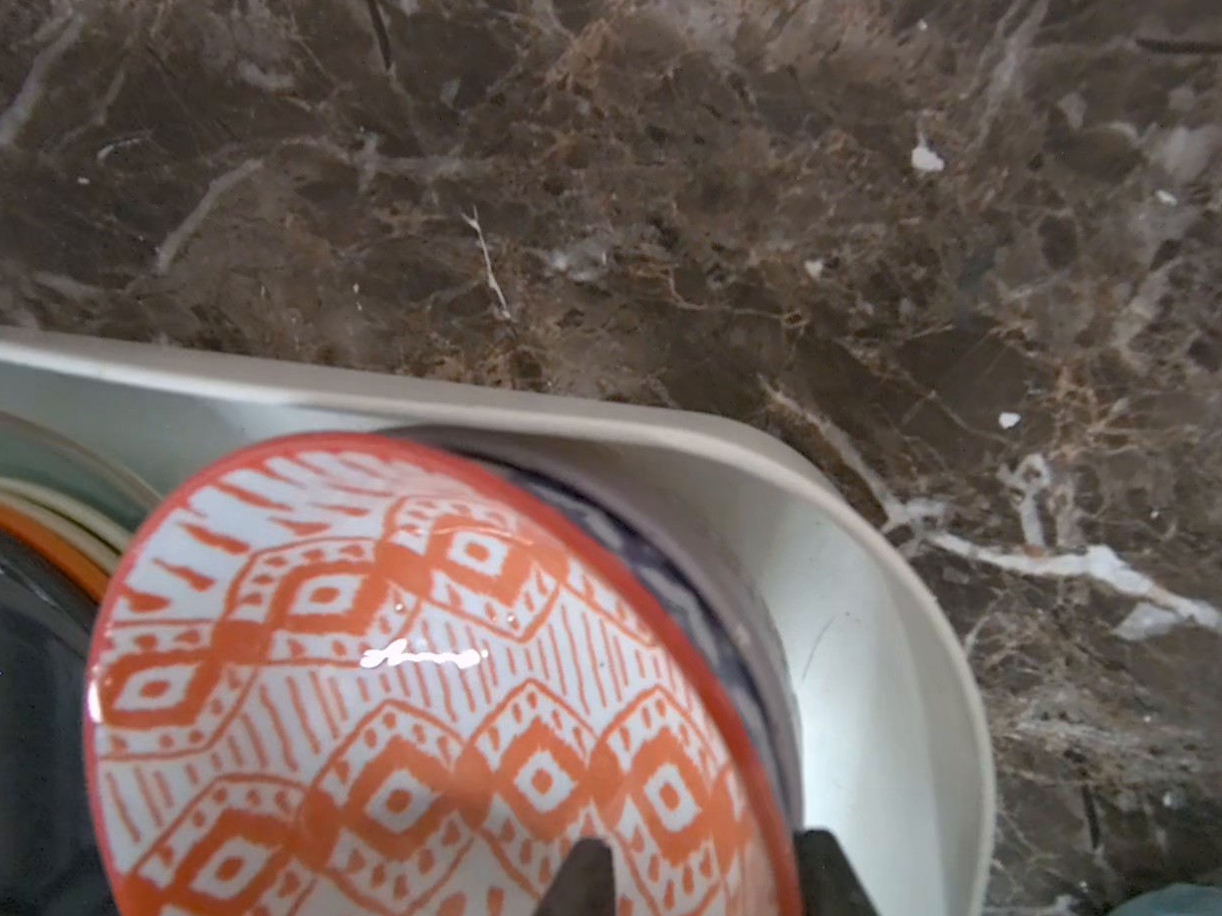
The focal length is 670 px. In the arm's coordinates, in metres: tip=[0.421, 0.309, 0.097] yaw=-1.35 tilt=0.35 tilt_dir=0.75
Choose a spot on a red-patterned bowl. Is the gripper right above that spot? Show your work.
Red-patterned bowl: at (411, 725)
Going straight down, the gripper lands at: (751, 644)
Gap right in the image ≈ -0.062 m
Gap up in the image ≈ 0.001 m
Image right, in the arm's axes = (cos(yaw), sin(yaw)) = (cos(-1.35), sin(-1.35)) = (0.219, -0.976)
Image up, in the arm's axes = (-sin(yaw), cos(yaw)) = (0.976, 0.219)
Move = gap right · image right + gap up · image up = -0.062 · (0.219, -0.976) + 0.001 · (0.976, 0.219) = (-0.013, 0.061) m
New position = tip + move = (0.421, 0.309) + (-0.013, 0.061) = (0.408, 0.370) m
Length of the move = √((-0.013)² + 0.061²) = 0.062 m
Lined up (within 0.02 m)? 0.062 ≥ 0.02, so no
